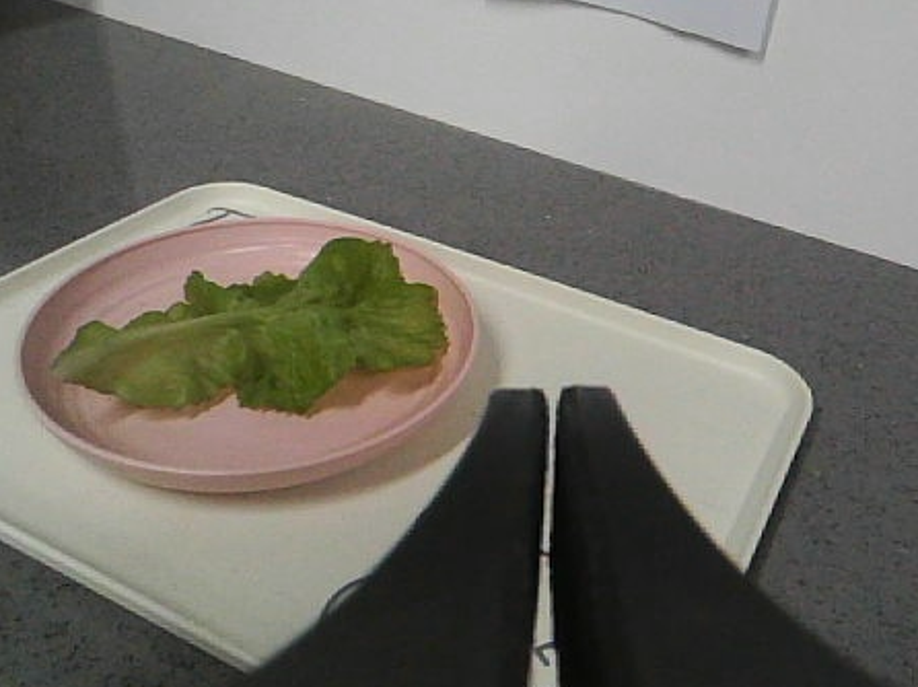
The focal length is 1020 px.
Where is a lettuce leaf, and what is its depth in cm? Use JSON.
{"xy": [278, 338], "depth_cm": 45.7}
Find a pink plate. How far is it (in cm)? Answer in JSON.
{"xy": [219, 447], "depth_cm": 41.7}
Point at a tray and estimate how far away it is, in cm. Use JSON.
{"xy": [233, 570], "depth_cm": 36.8}
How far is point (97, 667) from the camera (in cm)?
33.0
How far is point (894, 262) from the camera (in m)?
0.644
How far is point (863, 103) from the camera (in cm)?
61.9
